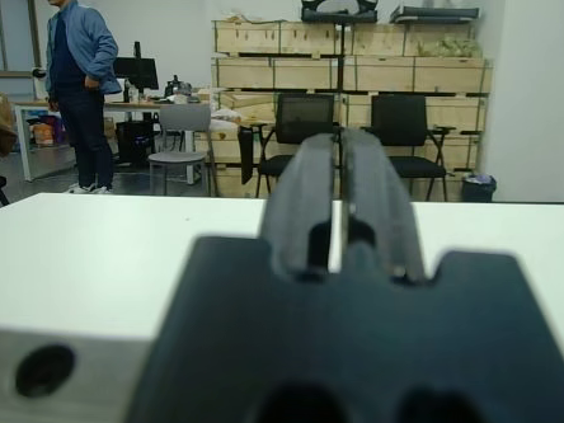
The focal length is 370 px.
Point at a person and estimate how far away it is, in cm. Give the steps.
Location: (75, 76)
Edge pixels: (45, 82), (115, 77)
Size in pixels = sqrt((115 - 45)^2 + (82 - 77)^2) = 70 px
True size ≈ 45.4 cm
Depth = focal length * true size / size in pixels = 370 * 45.4 / 70 = 240.0 cm
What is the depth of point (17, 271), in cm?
39.6
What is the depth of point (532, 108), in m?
2.460
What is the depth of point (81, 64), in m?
2.262
